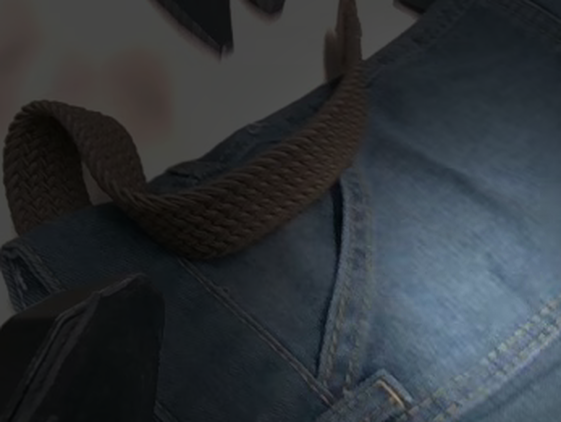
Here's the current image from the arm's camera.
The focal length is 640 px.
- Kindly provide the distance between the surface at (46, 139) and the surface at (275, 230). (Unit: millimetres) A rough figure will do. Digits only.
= 81
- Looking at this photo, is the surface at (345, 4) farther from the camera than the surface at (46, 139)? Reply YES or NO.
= YES
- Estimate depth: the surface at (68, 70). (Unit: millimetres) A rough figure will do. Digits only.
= 294
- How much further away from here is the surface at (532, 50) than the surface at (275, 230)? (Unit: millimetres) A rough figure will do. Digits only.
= 67
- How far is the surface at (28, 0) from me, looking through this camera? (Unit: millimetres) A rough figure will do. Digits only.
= 330
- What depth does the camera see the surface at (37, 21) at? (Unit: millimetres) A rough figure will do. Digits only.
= 318
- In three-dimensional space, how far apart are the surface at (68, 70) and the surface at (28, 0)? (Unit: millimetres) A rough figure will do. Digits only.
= 63
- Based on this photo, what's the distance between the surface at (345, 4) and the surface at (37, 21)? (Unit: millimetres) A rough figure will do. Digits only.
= 148
